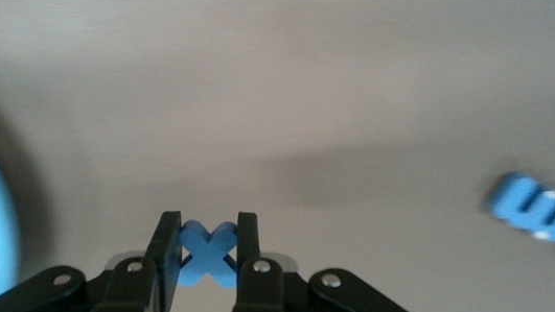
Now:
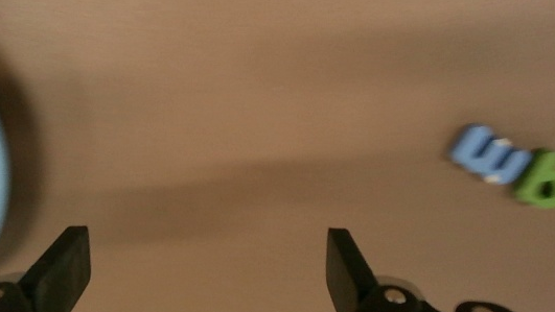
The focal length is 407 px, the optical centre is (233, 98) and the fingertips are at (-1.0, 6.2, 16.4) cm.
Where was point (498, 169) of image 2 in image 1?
[549, 225]
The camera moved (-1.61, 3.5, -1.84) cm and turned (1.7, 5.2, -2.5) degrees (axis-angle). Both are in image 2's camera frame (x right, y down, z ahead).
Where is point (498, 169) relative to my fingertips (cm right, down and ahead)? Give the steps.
Match in image 1: (549, 225)
Lens distortion: small
With the camera's turn undone = (549, 225) rotated by (-1.7, -5.2, 2.5) degrees = (491, 242)
Disparity in y = 242 - 169 = 73 px
Pixels from centre = 242 - 98 = 144 px
Depth = (focal length * move down - pixels from centre * move ahead) / disparity = (407 * 3.5 - 144 * (-1.84)) / 73 = (1424.5 - (-264.96)) / 73 = 1689.46 / 73 = 23.1 cm
Right of the camera: about 15.3 cm
Down from the camera: about 4.1 cm
From the fingertips = (right, down, depth) - fingertips = (15.3, 4.1, 23.1) - (-1.0, 6.2, 16.4) = (16.3, -2.1, 6.7) cm
Would closing now pinch that exact spot? no
